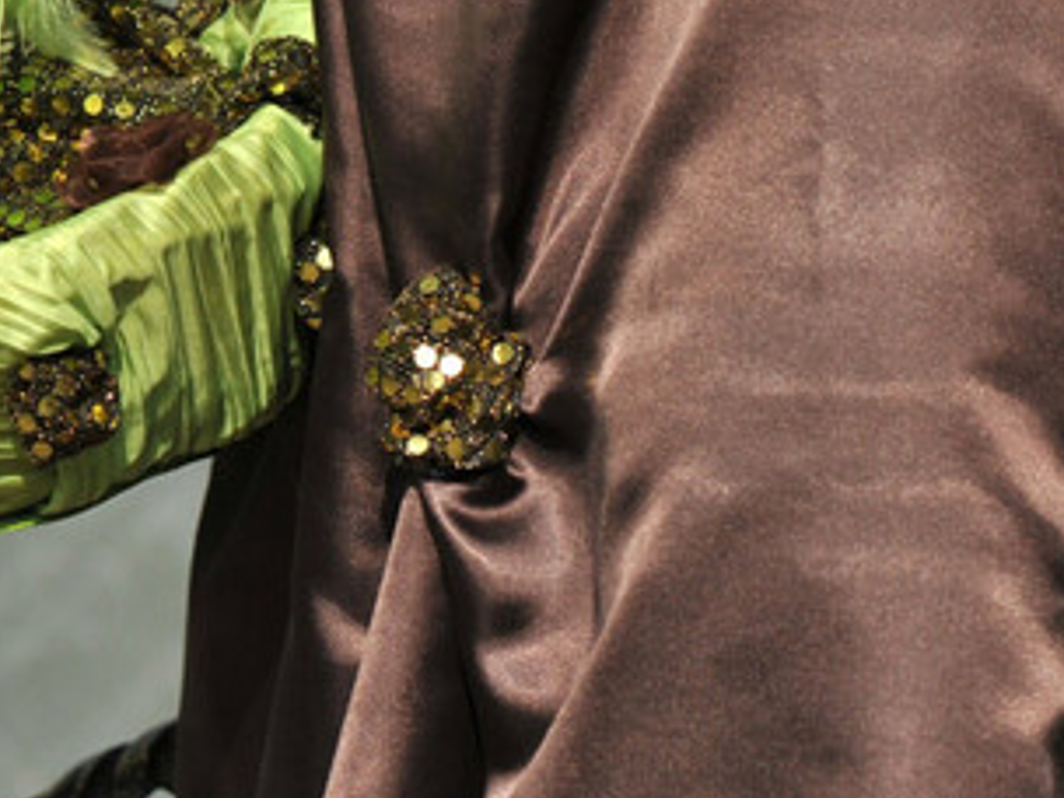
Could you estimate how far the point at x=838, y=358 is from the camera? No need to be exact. 1.8 m.
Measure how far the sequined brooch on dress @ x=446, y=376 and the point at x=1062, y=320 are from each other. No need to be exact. 0.2 m.
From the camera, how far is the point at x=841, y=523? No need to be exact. 1.8 m.
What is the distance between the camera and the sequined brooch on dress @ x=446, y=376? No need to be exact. 1.9 m.
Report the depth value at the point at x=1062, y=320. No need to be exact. 1.8 m.
